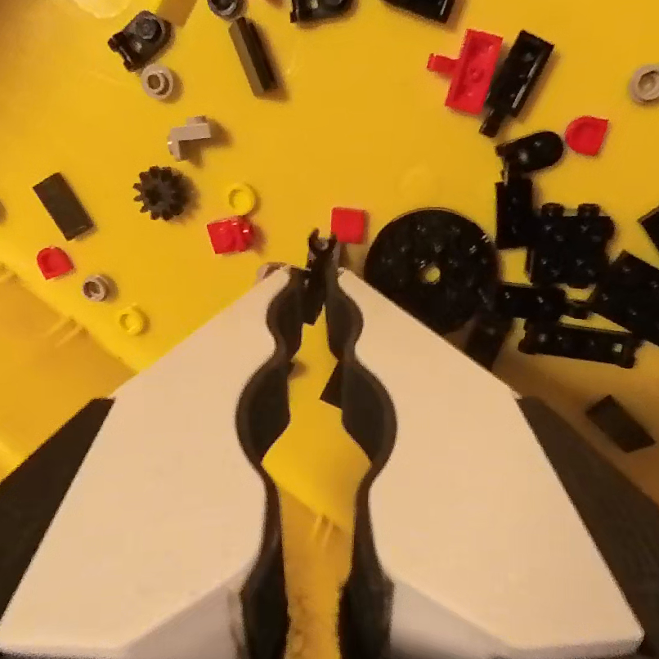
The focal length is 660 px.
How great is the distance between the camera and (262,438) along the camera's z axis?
0.325ft

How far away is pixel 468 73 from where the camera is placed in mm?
145

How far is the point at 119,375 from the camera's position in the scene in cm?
18.3

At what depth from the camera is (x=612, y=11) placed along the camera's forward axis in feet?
0.47

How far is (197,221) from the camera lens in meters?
0.17

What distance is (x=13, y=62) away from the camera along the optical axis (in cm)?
16.1

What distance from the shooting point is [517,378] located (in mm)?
176
